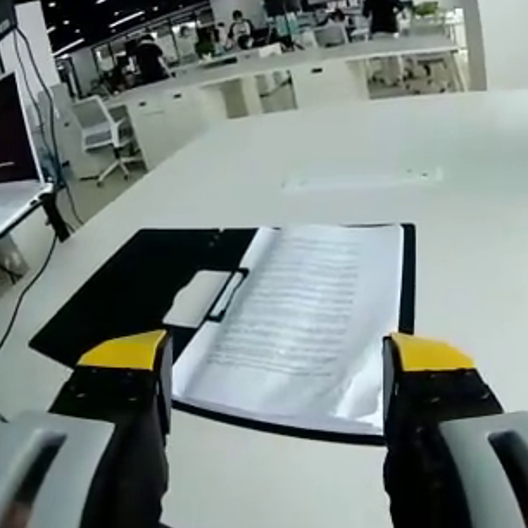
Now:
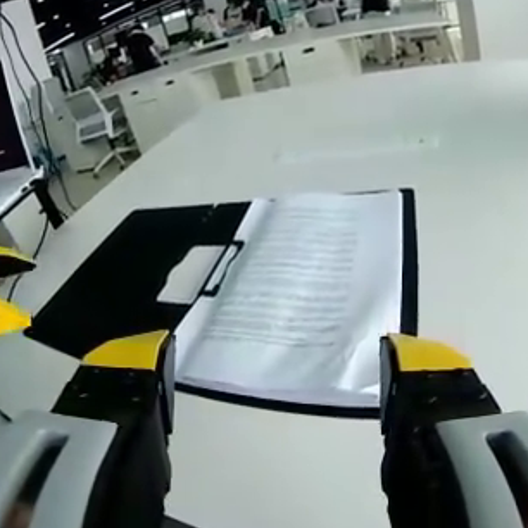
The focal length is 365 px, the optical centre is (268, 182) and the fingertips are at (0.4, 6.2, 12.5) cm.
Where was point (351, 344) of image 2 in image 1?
[348, 376]
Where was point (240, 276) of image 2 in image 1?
[245, 305]
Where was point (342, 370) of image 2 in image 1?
[339, 399]
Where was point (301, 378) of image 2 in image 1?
[301, 405]
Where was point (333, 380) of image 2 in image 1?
[331, 408]
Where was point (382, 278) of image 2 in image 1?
[381, 311]
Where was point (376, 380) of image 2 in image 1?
[371, 410]
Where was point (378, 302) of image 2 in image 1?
[376, 336]
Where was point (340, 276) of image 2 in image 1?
[341, 309]
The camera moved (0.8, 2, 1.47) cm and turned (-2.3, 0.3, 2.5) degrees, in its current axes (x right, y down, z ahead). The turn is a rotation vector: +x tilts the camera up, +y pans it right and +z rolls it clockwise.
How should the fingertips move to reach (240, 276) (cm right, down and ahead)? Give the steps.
Same point in image 1: (245, 305)
Lens distortion: too large to triangulate
Estimated depth: about 38.9 cm
Right of the camera: about -3.0 cm
Down from the camera: about 10.3 cm
Offset = (right, down, depth) - fingertips = (-3.0, 10.3, 38.9) - (0.4, 6.2, 12.5) = (-3.4, 4.1, 26.4) cm
Is that point where the fingertips would close? no
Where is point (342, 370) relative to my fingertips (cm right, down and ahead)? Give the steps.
Same point in image 1: (339, 399)
Lens distortion: too large to triangulate
Estimated depth: about 25.1 cm
Right of the camera: about 5.7 cm
Down from the camera: about 14.5 cm
Offset = (right, down, depth) - fingertips = (5.7, 14.5, 25.1) - (0.4, 6.2, 12.5) = (5.3, 8.3, 12.6) cm
Is that point where the fingertips would close? no
